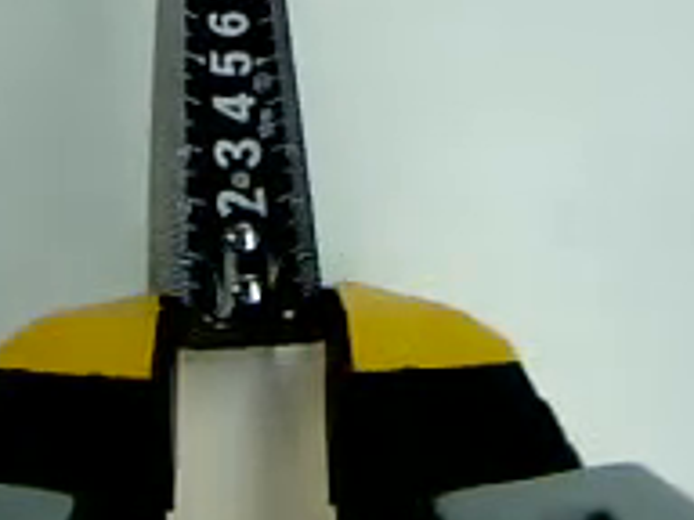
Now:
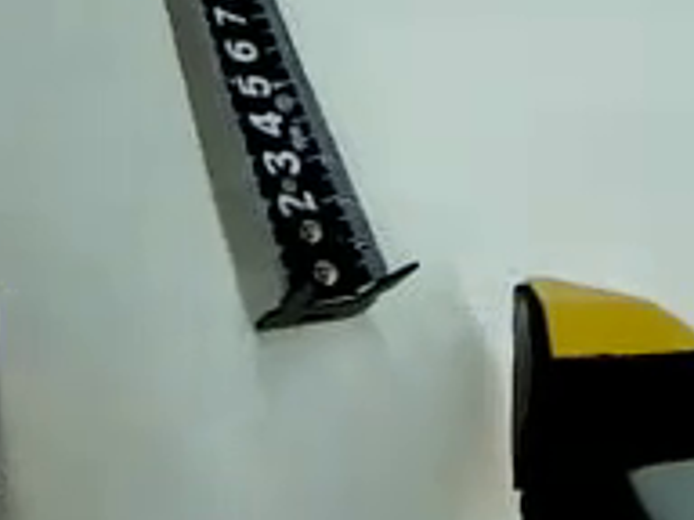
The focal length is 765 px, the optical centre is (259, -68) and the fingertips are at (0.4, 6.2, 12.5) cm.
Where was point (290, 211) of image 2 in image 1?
[231, 210]
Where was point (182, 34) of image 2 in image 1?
out of view
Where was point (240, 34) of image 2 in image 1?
[232, 4]
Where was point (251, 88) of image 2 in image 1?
[227, 66]
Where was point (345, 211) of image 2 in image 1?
[295, 214]
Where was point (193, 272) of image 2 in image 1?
[108, 252]
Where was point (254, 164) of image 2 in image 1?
[195, 153]
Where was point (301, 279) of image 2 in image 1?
[216, 288]
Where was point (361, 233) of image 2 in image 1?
[305, 242]
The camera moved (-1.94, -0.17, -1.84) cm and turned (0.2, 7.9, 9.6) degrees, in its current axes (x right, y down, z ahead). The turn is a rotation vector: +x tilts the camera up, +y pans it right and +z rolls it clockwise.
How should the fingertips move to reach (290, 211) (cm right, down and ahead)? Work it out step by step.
In image 1: (231, 210)
Lens distortion: small
Without the rotation = (231, 210) rotated by (-0.2, -7.9, -9.6) degrees = (173, 226)
Shift in x = 173 - 290 = -117 px
Pixels from centre = 173 - 259 = -86 px
Depth = (focal length * move right - pixels from centre * move ahead) / shift = (765 * (-1.94) - (-86) * (-1.84)) / (-117) = (-1484.1 - 158.24) / (-117) = -1642.34 / (-117) = 14.0 cm
Right of the camera: about 0.6 cm
Down from the camera: about 5.4 cm
Offset = (right, down, depth) - fingertips = (0.6, 5.4, 14.0) - (0.4, 6.2, 12.5) = (0.2, -0.8, 1.5) cm
Between the fingers? maybe
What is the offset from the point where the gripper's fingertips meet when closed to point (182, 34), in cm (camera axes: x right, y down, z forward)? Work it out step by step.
In image 1: out of view, so can't triangulate
Depth by eye: about 19.5 cm
Right of the camera = (x - centre x) * depth / focal length = (182 - 259) * 19.5 / 765 = -2.0 cm
Down from the camera = (y - centre y) * depth / focal length = (34 - (-68)) * 19.5 / 765 = 2.6 cm
Offset = (right, down, depth) - fingertips = (-2.0, 2.6, 19.5) - (0.4, 6.2, 12.5) = (-2.4, -3.6, 7.0) cm
Between the fingers? no
